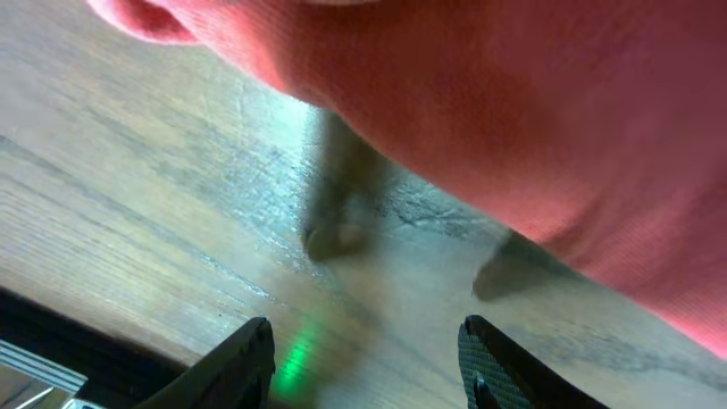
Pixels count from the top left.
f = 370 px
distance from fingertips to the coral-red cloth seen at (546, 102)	6.9 cm.
